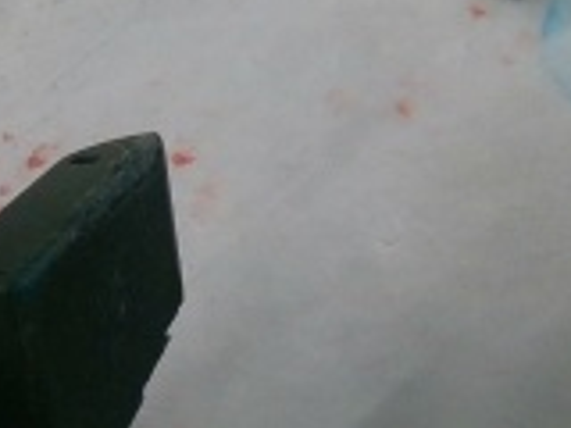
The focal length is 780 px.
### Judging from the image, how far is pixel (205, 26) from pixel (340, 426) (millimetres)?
~98 millimetres

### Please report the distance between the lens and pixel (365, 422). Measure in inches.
4.9 inches from the camera.

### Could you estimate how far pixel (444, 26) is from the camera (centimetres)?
Around 16.2 centimetres.

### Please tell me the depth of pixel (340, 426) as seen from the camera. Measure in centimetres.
It's roughly 12.5 centimetres from the lens.

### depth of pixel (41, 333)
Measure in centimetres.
That's 7.7 centimetres.

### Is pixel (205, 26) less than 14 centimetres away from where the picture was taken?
No

